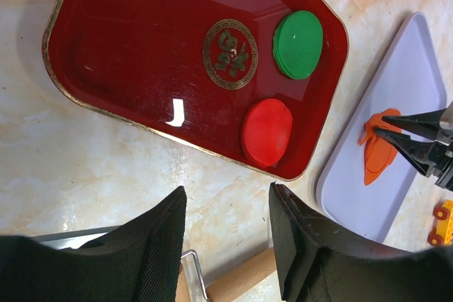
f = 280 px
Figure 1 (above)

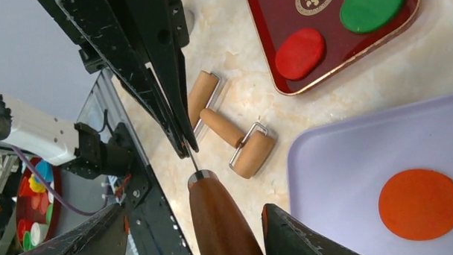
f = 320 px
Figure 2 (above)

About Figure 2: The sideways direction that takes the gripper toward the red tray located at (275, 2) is right.
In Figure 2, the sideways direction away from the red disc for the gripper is left.
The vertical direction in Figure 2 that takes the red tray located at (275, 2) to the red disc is down.
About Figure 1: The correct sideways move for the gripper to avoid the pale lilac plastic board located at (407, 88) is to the left.
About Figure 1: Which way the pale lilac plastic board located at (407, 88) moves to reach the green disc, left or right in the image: left.
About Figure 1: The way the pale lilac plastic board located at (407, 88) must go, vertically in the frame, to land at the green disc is up.
